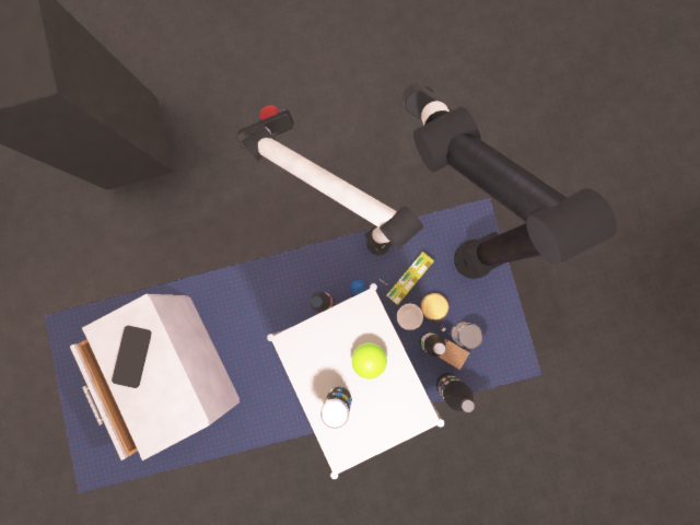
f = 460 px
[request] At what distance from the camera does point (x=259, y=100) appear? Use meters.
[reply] 2.31
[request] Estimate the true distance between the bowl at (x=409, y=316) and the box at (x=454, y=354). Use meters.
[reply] 0.18
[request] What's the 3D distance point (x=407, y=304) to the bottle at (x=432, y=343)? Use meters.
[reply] 0.20
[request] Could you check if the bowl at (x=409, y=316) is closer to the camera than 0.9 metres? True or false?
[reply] False
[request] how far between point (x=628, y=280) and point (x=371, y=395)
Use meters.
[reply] 1.73
